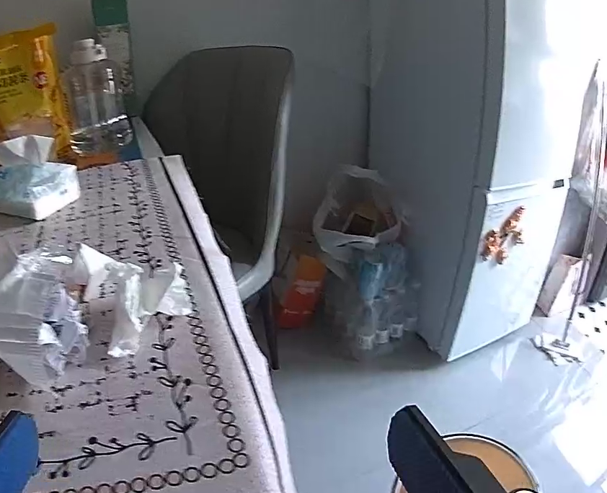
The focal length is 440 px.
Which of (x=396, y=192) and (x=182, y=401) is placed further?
(x=396, y=192)

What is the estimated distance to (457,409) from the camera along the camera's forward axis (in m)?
1.184

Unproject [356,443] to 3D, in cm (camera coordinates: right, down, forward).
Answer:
(15.6, 50.7, 107.7)

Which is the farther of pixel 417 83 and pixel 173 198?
pixel 417 83

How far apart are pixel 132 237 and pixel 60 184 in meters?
0.171

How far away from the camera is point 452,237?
1.206 meters

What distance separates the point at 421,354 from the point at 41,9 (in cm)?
150.7

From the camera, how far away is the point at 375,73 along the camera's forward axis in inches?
51.99

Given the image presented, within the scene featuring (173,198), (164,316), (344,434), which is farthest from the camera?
(344,434)

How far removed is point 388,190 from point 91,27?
99.7 cm

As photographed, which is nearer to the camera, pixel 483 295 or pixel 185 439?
pixel 185 439

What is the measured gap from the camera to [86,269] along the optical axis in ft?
1.185

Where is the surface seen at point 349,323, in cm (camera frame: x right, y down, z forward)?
(14.7, 23.4, 134.8)

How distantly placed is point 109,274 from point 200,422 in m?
0.196

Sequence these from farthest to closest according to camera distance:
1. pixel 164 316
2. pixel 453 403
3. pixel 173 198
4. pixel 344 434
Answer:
pixel 453 403, pixel 344 434, pixel 173 198, pixel 164 316

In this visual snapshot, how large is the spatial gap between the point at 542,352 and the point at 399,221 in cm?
71.8

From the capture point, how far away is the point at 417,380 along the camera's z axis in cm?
128.1

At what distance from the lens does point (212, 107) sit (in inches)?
42.43

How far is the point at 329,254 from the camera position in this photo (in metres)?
1.298

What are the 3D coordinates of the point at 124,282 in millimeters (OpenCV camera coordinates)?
(-142, 28, 332)

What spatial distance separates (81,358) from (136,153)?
0.547 meters

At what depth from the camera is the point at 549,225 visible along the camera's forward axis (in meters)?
1.265

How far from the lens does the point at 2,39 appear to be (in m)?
0.678
